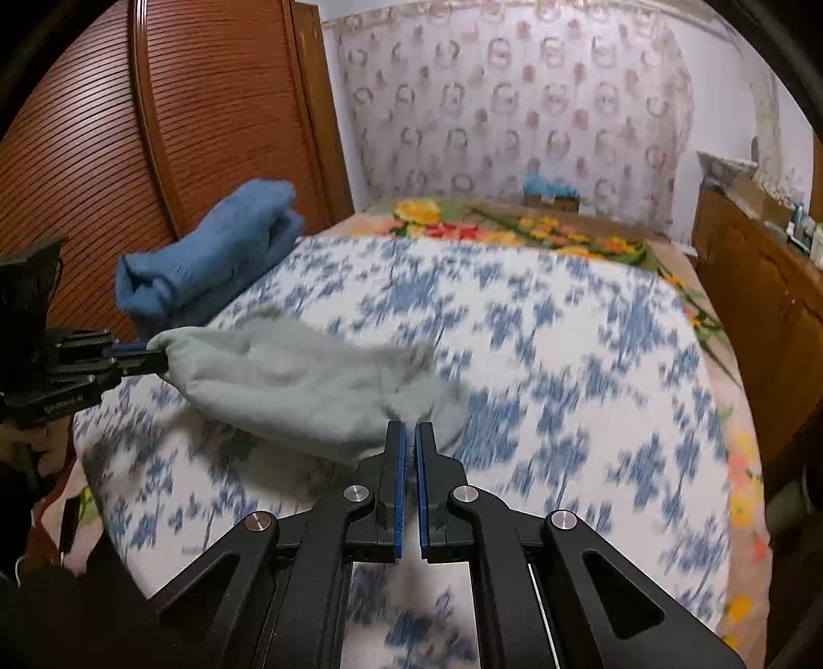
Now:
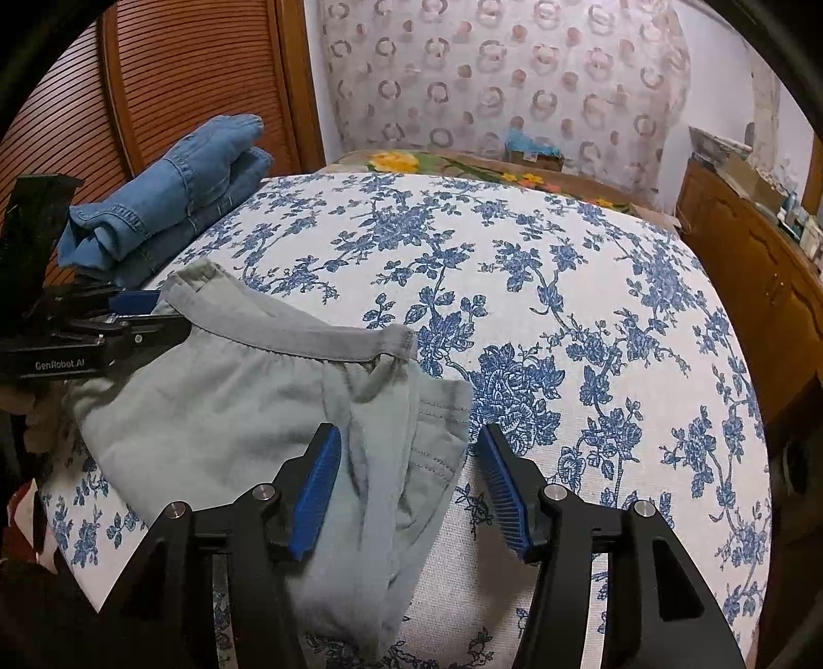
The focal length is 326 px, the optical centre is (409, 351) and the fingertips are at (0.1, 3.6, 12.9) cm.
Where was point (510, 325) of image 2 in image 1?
[489, 373]
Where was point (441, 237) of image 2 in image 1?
[443, 300]
